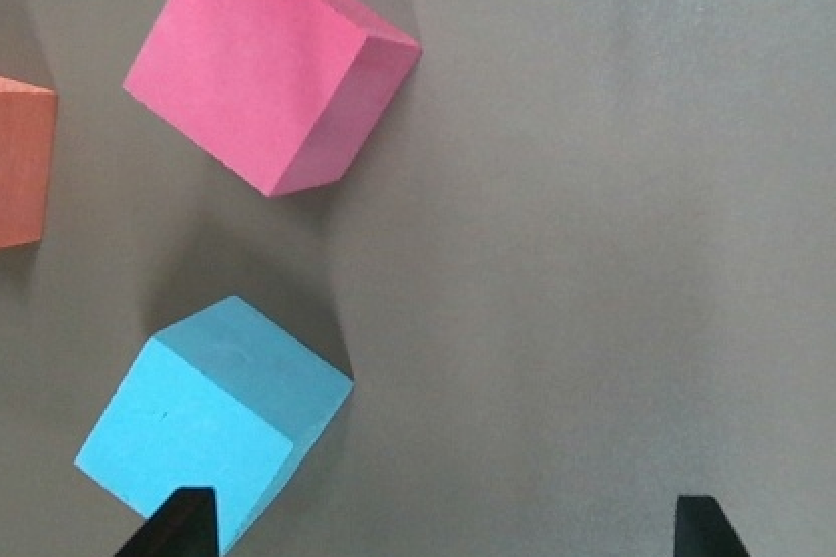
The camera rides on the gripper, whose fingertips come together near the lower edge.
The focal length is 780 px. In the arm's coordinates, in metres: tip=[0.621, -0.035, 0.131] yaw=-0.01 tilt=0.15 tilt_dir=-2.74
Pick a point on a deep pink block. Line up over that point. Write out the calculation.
Deep pink block: at (272, 55)
Where the gripper would land: (520, 349)
Offset right in the image ≈ -0.066 m
Offset up in the image ≈ 0.107 m
Image right, in the arm's axes = (cos(yaw), sin(yaw)) = (cos(-0.01), sin(-0.01)) = (1.000, -0.010)
Image up, in the arm's axes = (-sin(yaw), cos(yaw)) = (0.010, 1.000)
Move = offset right × image right + offset up × image up = -0.066 × (1.000, -0.010) + 0.107 × (0.010, 1.000) = (-0.065, 0.108) m
Target = tip + move = (0.621, -0.035) + (-0.065, 0.108) = (0.556, 0.073) m
Length of the move = √((-0.065)² + 0.108²) = 0.126 m
Already lined up (within 0.02 m)? 0.126 ≥ 0.02, so no
